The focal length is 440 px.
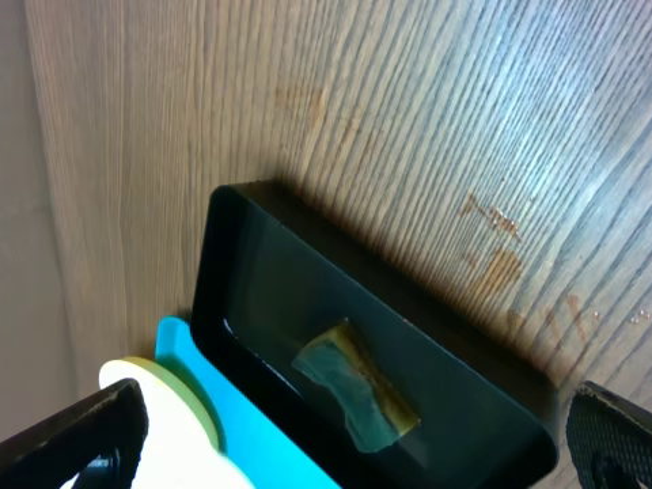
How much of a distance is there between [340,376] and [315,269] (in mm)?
81

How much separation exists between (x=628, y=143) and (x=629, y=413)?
162 millimetres

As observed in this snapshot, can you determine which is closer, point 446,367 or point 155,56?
point 446,367

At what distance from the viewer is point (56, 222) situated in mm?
610

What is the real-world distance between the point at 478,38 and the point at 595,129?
0.234ft

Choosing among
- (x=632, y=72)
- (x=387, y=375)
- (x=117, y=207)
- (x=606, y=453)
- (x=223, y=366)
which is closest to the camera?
(x=606, y=453)

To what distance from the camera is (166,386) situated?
0.512 m

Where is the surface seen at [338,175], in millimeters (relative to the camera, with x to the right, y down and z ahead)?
(9, -46, 295)

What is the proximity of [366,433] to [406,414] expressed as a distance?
35 mm

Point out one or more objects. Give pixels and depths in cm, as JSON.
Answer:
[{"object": "sponge", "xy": [352, 385], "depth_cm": 32.1}]

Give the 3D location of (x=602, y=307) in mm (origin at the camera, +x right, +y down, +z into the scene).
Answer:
(145, 33, 220)

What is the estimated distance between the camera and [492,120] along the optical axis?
22.2 centimetres

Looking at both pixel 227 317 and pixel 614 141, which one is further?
pixel 227 317

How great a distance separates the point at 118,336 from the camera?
2.047 feet

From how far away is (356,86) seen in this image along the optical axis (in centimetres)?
26.3

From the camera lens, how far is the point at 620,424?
0.241ft

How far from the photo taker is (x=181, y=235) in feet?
1.440

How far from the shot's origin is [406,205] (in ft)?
0.889
